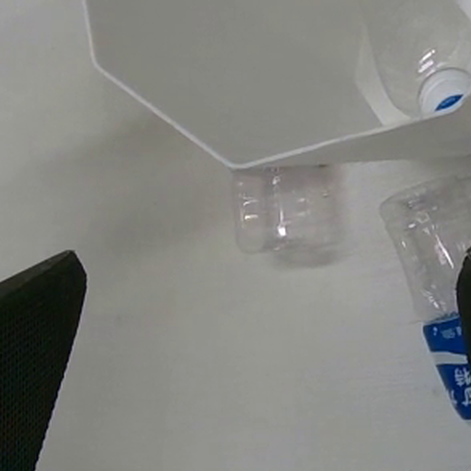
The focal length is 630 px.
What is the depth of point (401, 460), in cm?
49.9
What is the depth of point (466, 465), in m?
0.477
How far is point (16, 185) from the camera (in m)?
0.696
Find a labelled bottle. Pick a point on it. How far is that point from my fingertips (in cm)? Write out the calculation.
Where the fingertips would meet: pixel (268, 265), depth ≈ 14.9 cm
Labelled bottle: pixel (428, 48), depth ≈ 49.7 cm
Ahead = object depth − fingertip depth = 49.7 − 14.9 = 34.8 cm
Right of the fingertips ≈ 11.2 cm
Down from the fingertips ≈ -13.3 cm
Distance = √(ahead² + right² + down²) = √(34.8² + 11.2² + (-13.3)²) = 38.9 cm
